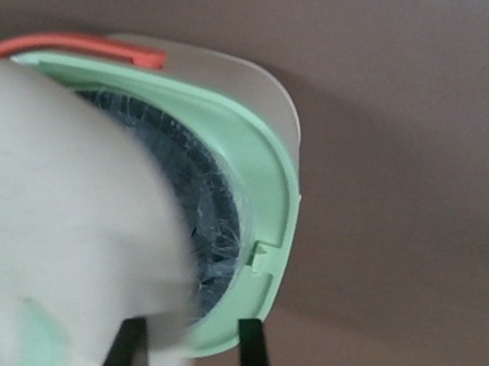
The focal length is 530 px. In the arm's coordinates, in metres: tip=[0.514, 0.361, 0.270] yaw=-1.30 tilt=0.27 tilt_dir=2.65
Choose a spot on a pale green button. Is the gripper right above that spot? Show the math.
Pale green button: pixel (40, 334)
Where the gripper would land: (245, 206)
Offset right in the image ≈ -0.059 m
Offset up in the image ≈ -0.016 m
Image right, in the arm's axes = (cos(yaw), sin(yaw)) = (cos(-1.30), sin(-1.30)) = (0.267, -0.964)
Image up, in the arm's axes = (-sin(yaw), cos(yaw)) = (0.964, 0.267)
Move = offset right × image right + offset up × image up = -0.059 × (0.267, -0.964) + (-0.016) × (0.964, 0.267) = (-0.031, 0.053) m
New position = tip + move = (0.514, 0.361) + (-0.031, 0.053) = (0.483, 0.414) m
Distance to move = √((-0.031)² + 0.053²) = 0.061 m
Lined up (within 0.02 m)? 0.061 ≥ 0.02, so no
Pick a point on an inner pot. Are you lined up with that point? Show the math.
Inner pot: pixel (197, 186)
Where the gripper would land: (245, 206)
Offset right in the image ≈ -0.022 m
Offset up in the image ≈ 0.009 m
Image right, in the arm's axes = (cos(yaw), sin(yaw)) = (cos(-1.30), sin(-1.30)) = (0.267, -0.964)
Image up, in the arm's axes = (-sin(yaw), cos(yaw)) = (0.964, 0.267)
Move = offset right × image right + offset up × image up = -0.022 × (0.267, -0.964) + 0.009 × (0.964, 0.267) = (0.003, 0.024) m
New position = tip + move = (0.514, 0.361) + (0.003, 0.024) = (0.517, 0.385) m
Distance to move = √(0.003² + 0.024²) = 0.024 m
Lined up (within 0.02 m)? 0.024 ≥ 0.02, so no
